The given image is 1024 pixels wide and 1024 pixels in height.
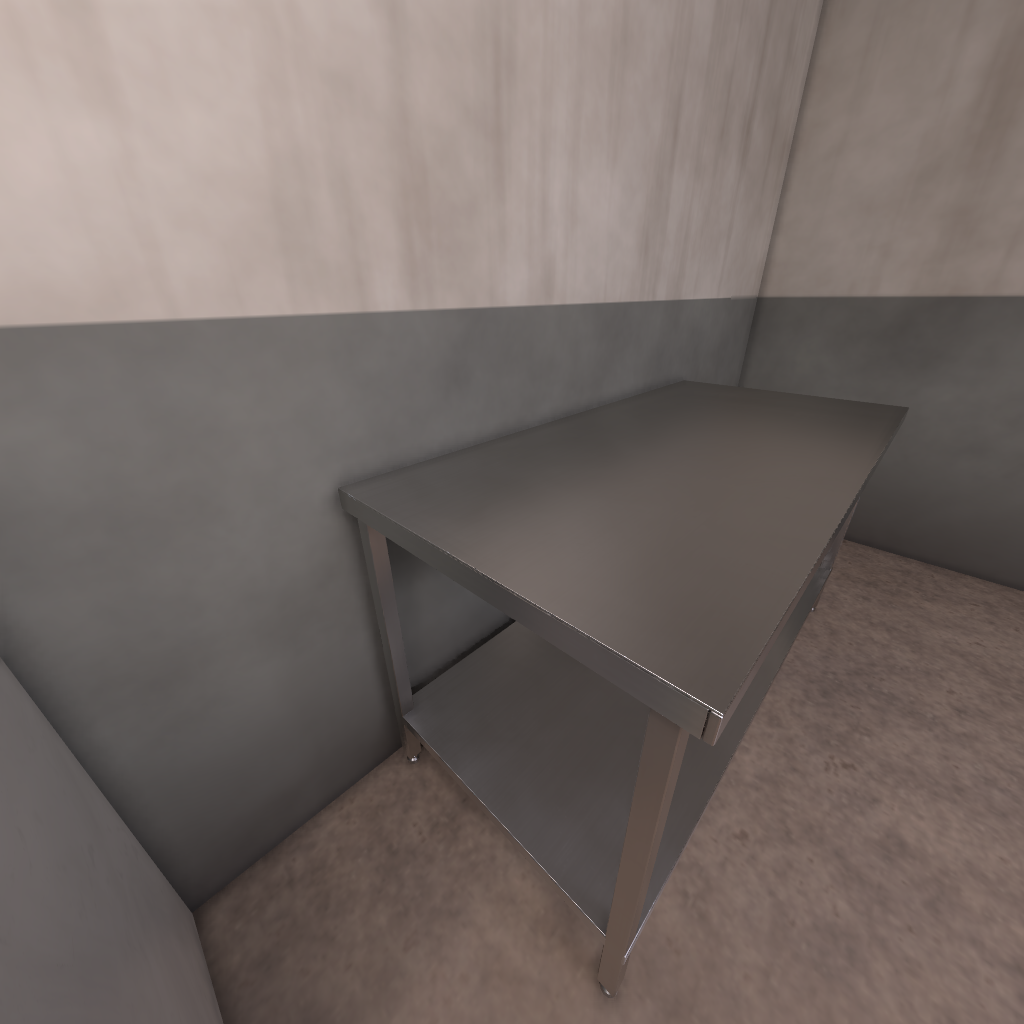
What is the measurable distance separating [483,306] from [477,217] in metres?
0.161

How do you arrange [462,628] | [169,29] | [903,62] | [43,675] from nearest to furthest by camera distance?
[169,29] < [43,675] < [462,628] < [903,62]

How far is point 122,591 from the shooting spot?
630mm

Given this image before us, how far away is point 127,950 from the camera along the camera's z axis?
520 millimetres

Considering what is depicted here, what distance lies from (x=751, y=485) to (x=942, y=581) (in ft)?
5.854

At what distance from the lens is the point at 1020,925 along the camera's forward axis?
0.849 metres

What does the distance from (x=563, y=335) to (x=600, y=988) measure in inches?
54.78

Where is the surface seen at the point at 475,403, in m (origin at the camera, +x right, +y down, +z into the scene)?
(-0.086, -0.254, 1.006)

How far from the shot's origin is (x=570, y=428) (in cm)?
116.0

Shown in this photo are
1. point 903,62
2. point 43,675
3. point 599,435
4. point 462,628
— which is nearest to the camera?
point 43,675

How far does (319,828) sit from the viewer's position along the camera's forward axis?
1019mm

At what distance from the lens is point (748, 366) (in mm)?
2211

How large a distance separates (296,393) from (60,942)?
2.229 ft

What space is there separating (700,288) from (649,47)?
752mm

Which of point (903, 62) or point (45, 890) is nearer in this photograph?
point (45, 890)

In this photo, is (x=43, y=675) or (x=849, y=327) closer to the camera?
(x=43, y=675)

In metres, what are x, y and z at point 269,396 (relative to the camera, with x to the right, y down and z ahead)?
(-0.390, -0.186, 0.690)

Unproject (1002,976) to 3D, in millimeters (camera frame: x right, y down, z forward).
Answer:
(900, 852, 787)

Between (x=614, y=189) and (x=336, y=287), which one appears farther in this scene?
(x=614, y=189)

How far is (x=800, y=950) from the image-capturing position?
2.693 ft

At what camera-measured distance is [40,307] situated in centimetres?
49.2

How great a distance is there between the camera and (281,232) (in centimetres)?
63.4

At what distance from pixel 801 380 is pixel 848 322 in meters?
0.284
